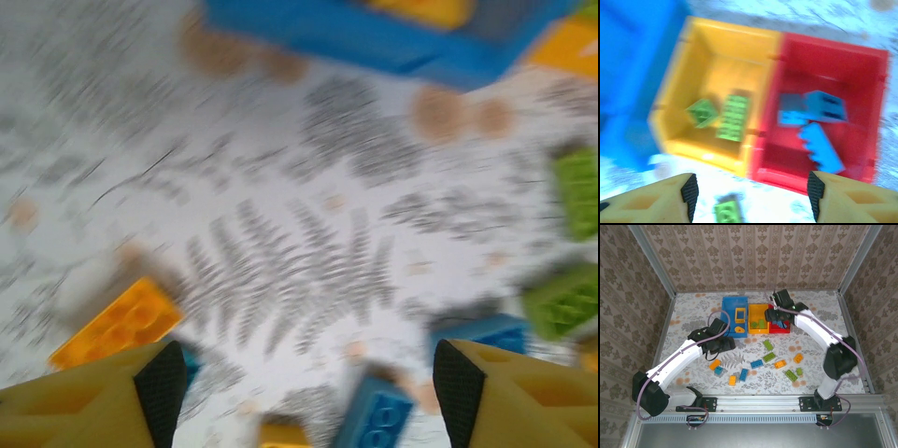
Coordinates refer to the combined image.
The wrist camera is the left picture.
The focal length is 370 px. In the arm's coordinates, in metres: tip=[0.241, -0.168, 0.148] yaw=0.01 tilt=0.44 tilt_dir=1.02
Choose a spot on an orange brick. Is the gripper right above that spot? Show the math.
Orange brick: at (117, 325)
Going straight down, the gripper lands at: (254, 265)
Gap right in the picture ≈ -0.075 m
Gap up in the picture ≈ -0.024 m
Picture right, in the arm's axes = (cos(yaw), sin(yaw)) = (cos(0.01), sin(0.01)) = (1.000, 0.010)
Picture up, in the arm's axes = (-sin(yaw), cos(yaw)) = (-0.010, 1.000)
Move = gap right × picture right + gap up × picture up = -0.075 × (1.000, 0.010) + (-0.024) × (-0.010, 1.000) = (-0.075, -0.025) m
Target = tip + move = (0.241, -0.168) + (-0.075, -0.025) = (0.166, -0.193) m
Length of the move = √((-0.075)² + (-0.025)²) = 0.079 m
Lined up (within 0.02 m)? 0.079 ≥ 0.02, so no
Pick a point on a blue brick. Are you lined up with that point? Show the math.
Blue brick: at (374, 416)
Going straight down, the gripper lands at: (254, 265)
Gap right in the picture ≈ 0.070 m
Gap up in the picture ≈ -0.097 m
Picture right, in the arm's axes = (cos(yaw), sin(yaw)) = (cos(0.01), sin(0.01)) = (1.000, 0.010)
Picture up, in the arm's axes = (-sin(yaw), cos(yaw)) = (-0.010, 1.000)
Move = gap right × picture right + gap up × picture up = 0.070 × (1.000, 0.010) + (-0.097) × (-0.010, 1.000) = (0.071, -0.096) m
Target = tip + move = (0.241, -0.168) + (0.071, -0.096) = (0.312, -0.264) m
Length of the move = √(0.071² + (-0.096)²) = 0.119 m
Lined up (within 0.02 m)? 0.119 ≥ 0.02, so no
